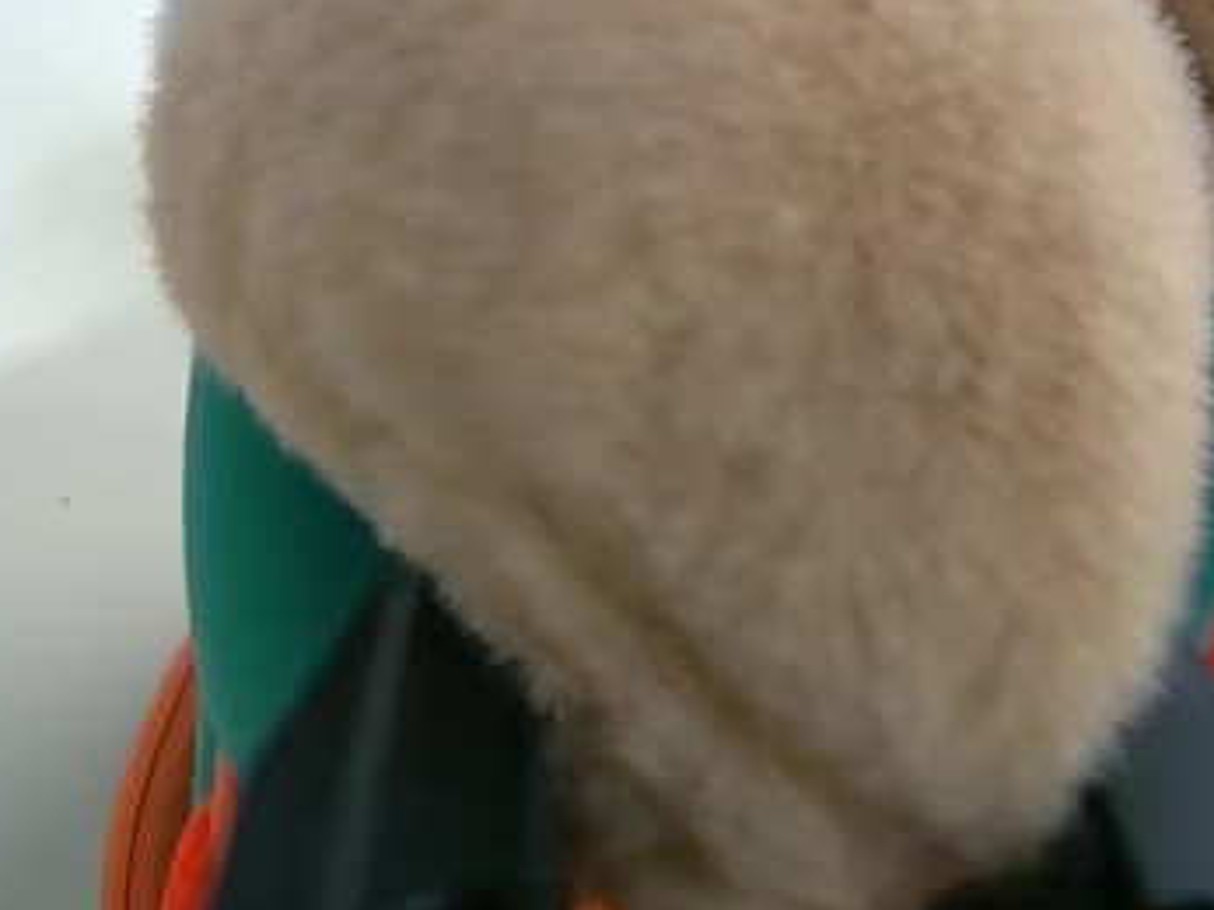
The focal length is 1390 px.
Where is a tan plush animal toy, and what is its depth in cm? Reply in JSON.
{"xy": [725, 124], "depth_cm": 6.1}
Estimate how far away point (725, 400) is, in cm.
6.0
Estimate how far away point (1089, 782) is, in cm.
6.1
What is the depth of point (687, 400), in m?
0.061
